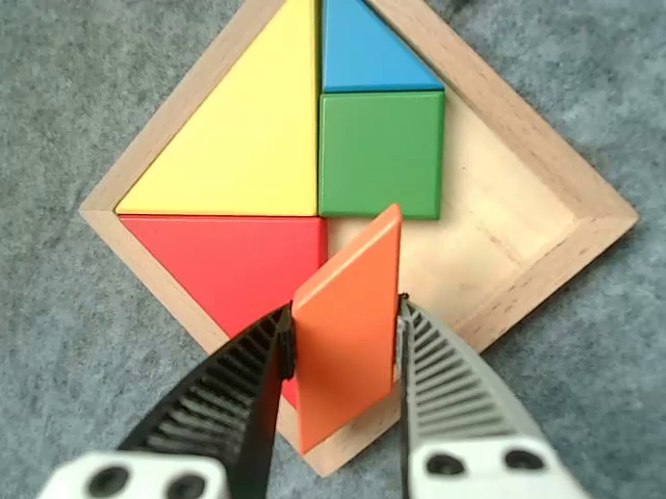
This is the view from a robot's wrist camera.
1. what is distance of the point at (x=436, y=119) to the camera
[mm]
130 mm
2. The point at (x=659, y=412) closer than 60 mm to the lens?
nope
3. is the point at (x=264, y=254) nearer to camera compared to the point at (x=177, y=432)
nope
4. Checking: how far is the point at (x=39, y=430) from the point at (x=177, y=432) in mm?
138 mm
